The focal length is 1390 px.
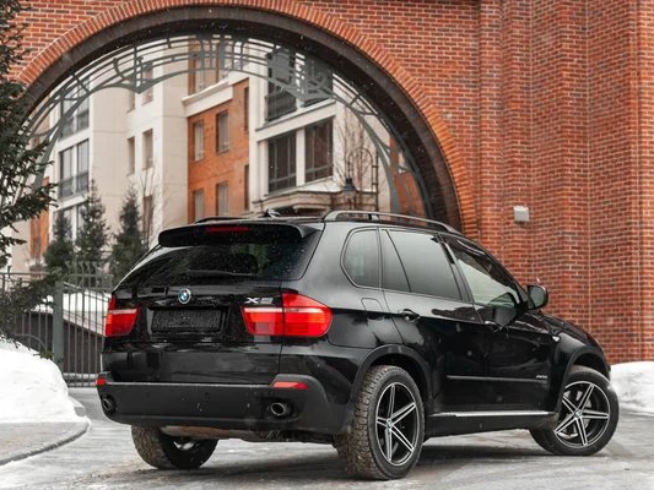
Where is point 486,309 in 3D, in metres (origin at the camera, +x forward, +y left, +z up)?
(9.42, -1.08, -0.44)

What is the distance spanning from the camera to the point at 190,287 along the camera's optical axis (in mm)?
8255

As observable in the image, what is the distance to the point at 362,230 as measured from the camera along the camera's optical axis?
343 inches

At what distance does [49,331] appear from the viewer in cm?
2502

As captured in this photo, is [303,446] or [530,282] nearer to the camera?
[303,446]

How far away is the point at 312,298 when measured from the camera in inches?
315

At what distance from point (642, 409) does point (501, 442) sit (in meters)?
4.98

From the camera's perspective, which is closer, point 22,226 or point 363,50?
point 363,50

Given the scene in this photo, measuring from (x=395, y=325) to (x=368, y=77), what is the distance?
12.2 metres

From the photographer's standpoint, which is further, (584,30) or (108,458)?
(584,30)

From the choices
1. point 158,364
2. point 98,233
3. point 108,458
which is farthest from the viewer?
point 98,233

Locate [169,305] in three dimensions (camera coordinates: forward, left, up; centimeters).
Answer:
(829, 94, -36)

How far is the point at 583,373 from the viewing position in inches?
399

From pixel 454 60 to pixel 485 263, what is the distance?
1146 centimetres

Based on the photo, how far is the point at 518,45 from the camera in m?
20.8

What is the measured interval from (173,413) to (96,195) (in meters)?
49.7

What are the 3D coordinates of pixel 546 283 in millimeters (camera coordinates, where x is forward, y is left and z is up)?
(20338, -3221, -567)

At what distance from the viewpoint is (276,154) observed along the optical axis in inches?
1946

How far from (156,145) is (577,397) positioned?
48.0 meters

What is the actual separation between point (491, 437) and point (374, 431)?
4045mm

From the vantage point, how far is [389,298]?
8.57 metres

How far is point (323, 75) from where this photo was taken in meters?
20.8

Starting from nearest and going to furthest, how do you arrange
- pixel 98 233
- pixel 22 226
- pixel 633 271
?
pixel 633 271, pixel 98 233, pixel 22 226
